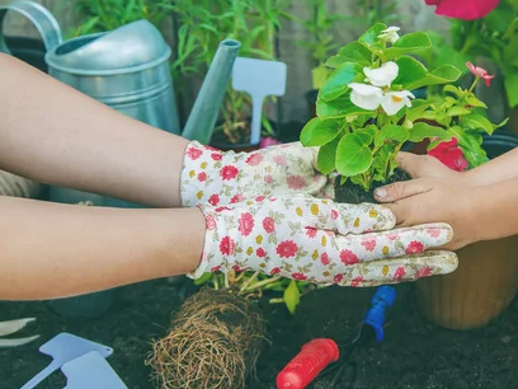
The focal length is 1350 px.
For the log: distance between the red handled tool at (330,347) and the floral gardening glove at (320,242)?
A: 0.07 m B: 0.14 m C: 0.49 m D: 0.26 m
B: 0.14 m

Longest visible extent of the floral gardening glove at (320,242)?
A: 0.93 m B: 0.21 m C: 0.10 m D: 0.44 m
B: 0.21 m

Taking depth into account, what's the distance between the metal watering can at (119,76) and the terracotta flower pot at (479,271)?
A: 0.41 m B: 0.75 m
A: 0.41 m

